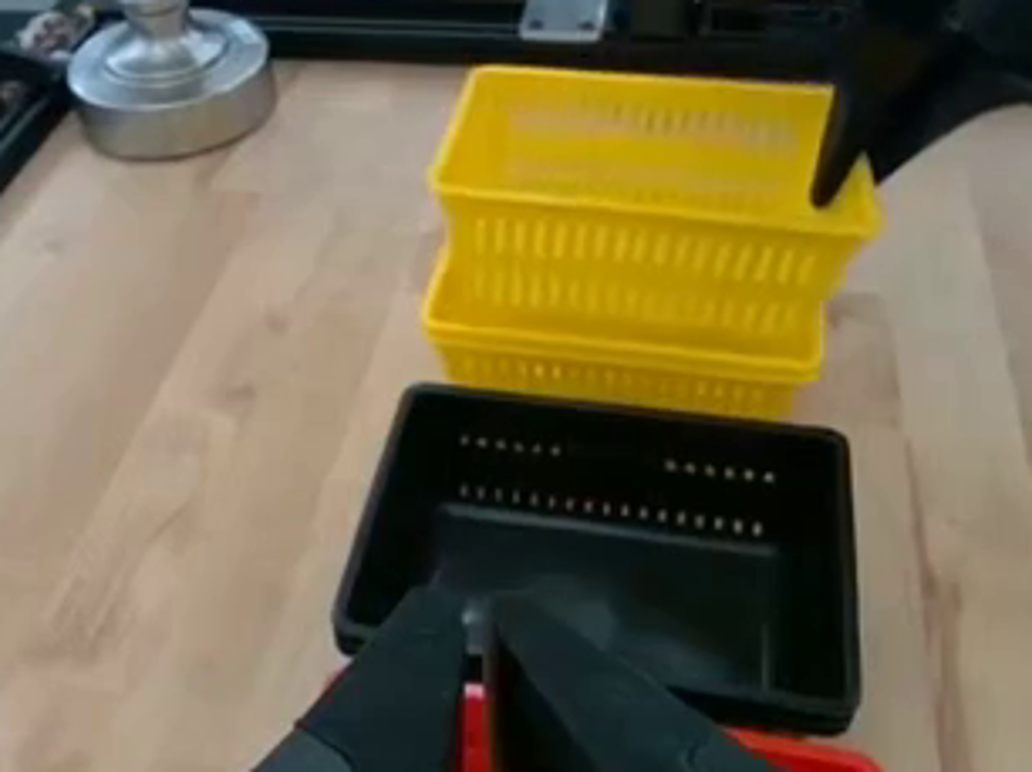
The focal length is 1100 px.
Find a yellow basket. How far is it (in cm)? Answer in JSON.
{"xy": [642, 230], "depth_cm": 39.9}
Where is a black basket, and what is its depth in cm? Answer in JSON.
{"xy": [649, 517], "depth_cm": 41.5}
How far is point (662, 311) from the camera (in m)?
0.412
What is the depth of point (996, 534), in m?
0.415
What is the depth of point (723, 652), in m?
0.385
